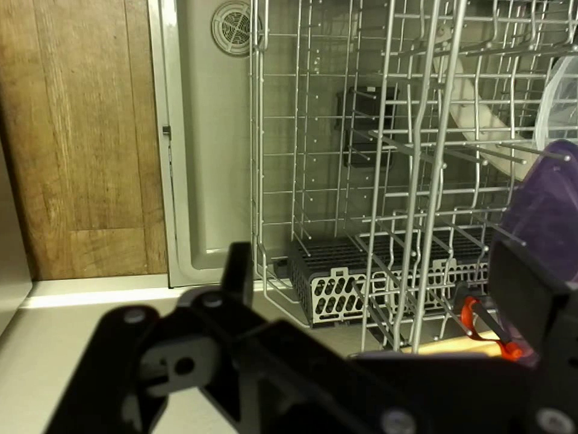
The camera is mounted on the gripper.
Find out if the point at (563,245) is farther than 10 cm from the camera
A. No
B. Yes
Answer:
B.
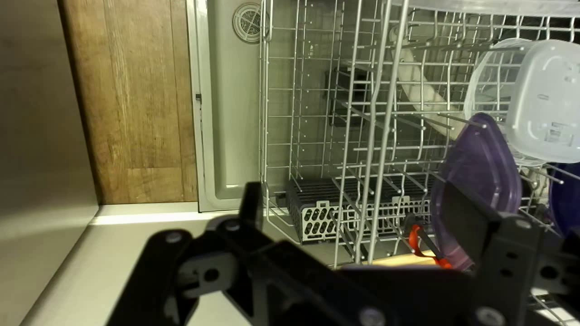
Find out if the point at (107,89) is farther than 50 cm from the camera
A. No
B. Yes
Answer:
B.
